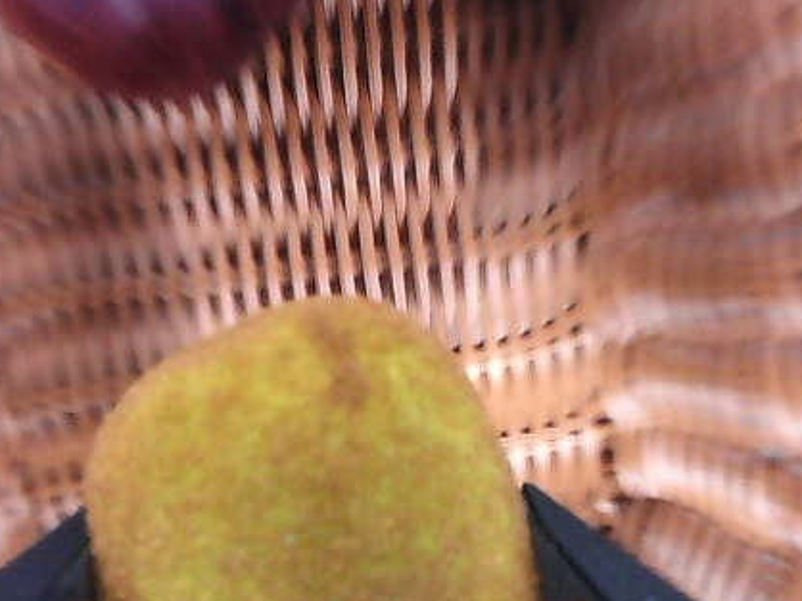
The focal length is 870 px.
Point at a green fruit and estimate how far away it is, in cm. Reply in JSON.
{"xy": [306, 515], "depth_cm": 8.9}
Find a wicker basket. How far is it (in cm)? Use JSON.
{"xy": [622, 168], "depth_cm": 17.0}
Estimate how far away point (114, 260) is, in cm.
18.9
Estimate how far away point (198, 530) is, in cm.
9.0
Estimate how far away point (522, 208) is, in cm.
18.6
